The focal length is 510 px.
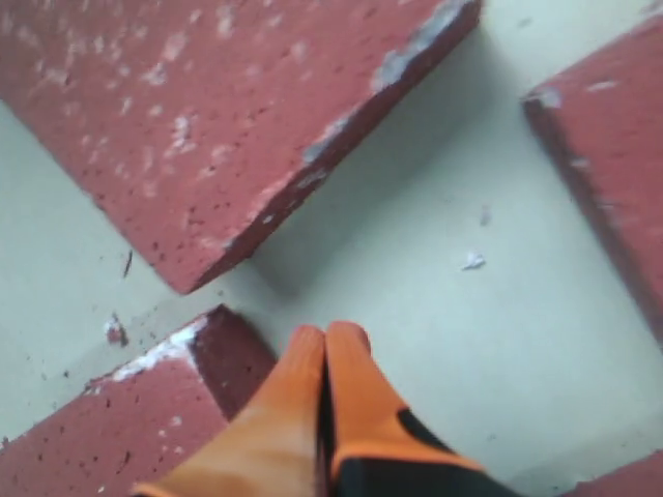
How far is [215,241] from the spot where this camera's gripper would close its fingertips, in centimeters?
5.6

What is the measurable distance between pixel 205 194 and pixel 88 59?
5.4 cm

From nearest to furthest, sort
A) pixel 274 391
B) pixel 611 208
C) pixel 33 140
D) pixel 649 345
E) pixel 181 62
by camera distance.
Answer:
pixel 274 391 → pixel 611 208 → pixel 181 62 → pixel 649 345 → pixel 33 140

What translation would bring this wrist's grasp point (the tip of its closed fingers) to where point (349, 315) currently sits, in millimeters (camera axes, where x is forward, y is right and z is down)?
(76, 8, 2)

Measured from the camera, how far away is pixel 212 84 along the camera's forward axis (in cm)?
14.6

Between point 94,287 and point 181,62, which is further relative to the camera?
point 94,287

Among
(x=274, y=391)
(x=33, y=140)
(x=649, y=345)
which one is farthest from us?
(x=33, y=140)

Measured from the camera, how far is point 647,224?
122 millimetres

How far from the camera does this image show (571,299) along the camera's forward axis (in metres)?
0.175

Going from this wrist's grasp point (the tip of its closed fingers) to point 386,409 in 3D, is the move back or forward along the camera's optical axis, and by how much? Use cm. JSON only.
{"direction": "back", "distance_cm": 4.0}

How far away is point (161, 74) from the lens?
14.9 centimetres

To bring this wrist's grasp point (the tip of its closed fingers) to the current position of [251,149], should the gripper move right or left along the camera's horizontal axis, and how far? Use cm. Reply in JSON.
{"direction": "left", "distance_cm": 2.2}

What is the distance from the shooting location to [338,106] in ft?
0.451

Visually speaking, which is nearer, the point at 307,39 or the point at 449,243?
the point at 307,39

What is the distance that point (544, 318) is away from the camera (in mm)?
178

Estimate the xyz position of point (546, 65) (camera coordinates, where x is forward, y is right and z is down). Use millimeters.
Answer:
(165, 69, -52)

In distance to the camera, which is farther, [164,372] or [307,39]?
[164,372]

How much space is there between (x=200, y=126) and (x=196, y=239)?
0.111 ft

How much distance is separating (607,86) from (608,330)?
0.092m

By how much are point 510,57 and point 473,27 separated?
0.015 metres

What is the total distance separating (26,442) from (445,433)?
15.3 cm

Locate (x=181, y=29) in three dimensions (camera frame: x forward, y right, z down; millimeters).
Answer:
(145, -42, -56)

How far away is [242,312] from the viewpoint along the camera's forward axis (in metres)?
0.208

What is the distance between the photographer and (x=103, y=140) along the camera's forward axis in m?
0.158

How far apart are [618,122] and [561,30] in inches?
2.24

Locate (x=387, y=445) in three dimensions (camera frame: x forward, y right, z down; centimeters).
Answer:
(7.0, 0.8, 3.0)

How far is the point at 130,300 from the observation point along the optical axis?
0.221 meters
